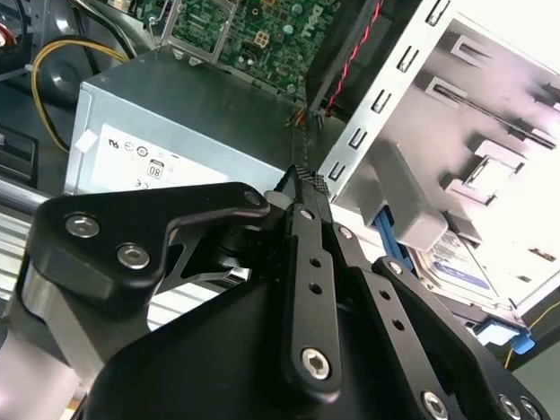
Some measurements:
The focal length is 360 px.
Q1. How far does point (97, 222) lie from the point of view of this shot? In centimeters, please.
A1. Its depth is about 7.5 centimeters.

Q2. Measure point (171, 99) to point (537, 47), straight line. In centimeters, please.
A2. The distance is about 32.1 centimeters.

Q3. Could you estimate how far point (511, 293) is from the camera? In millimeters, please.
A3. Looks like 477 millimeters.

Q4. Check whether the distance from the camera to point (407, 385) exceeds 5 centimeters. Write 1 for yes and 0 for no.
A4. 1

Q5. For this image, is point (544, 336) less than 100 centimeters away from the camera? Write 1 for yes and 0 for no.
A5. 0

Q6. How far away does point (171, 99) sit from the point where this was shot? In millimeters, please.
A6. 224 millimeters, roughly.

